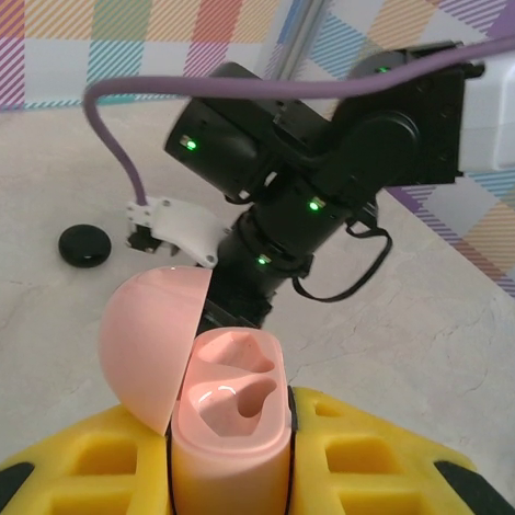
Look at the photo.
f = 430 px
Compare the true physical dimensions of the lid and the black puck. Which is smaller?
lid
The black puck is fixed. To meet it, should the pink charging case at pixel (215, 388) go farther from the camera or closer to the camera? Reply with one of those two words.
farther
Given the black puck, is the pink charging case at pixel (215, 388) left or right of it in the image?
right
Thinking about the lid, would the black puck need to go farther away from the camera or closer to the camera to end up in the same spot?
closer
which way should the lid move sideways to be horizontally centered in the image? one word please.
right
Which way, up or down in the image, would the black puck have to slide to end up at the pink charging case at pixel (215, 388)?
down
